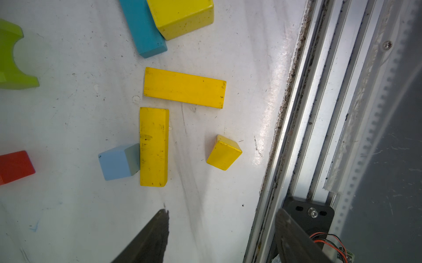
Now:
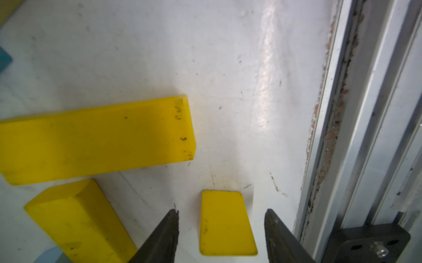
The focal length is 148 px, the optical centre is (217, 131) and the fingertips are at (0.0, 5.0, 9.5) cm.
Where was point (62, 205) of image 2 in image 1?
[158, 111]
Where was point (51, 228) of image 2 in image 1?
[144, 122]
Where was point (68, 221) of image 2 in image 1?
[154, 121]
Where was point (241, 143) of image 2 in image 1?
[243, 114]
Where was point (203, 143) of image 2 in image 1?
[225, 108]
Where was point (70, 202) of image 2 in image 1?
[162, 111]
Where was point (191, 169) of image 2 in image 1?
[215, 120]
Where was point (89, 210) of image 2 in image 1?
[166, 119]
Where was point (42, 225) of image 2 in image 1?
[142, 120]
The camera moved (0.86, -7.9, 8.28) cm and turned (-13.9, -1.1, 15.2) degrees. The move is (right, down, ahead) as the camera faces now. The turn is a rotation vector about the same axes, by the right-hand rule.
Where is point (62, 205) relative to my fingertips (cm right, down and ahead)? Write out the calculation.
Match in image 1: (158, 111)
Lens distortion: small
Without the rotation = (158, 111) rotated by (13.9, 1.1, -15.2) degrees = (150, 90)
Parallax in y = 90 − 205 = -115 px
Pixels from centre = 90 − 131 = -41 px
Depth = (focal length × move down − pixels from centre × move ahead) ÷ parallax = (148 × (-7.9) − (-41) × 8.28) ÷ (-115) = (-1169.2 − (-339.48)) ÷ (-115) = -829.72 ÷ (-115) = 7.2 cm
Right of the camera ≈ -7.6 cm
Down from the camera ≈ 3.4 cm
Offset = (right, down, depth) − fingertips = (-7.6, 3.4, 7.2) − (0.0, 5.0, 9.5) = (-7.6, -1.6, -2.3) cm
Would the fingertips close on that exact spot? no
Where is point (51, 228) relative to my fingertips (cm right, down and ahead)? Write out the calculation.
Match in image 1: (144, 122)
Lens distortion: small
Without the rotation = (144, 122) rotated by (13.9, 1.1, -15.2) degrees = (141, 105)
Parallax in y = 105 − 228 = -123 px
Pixels from centre = 105 − 131 = -26 px
Depth = (focal length × move down − pixels from centre × move ahead) ÷ parallax = (148 × (-7.9) − (-26) × 8.28) ÷ (-123) = (-1169.2 − (-215.28)) ÷ (-123) = -953.92 ÷ (-123) = 7.8 cm
Right of the camera ≈ -8.8 cm
Down from the camera ≈ 4.7 cm
Offset = (right, down, depth) − fingertips = (-8.8, 4.7, 7.8) − (0.0, 5.0, 9.5) = (-8.8, -0.3, -1.7) cm
Would the fingertips close on that exact spot? no
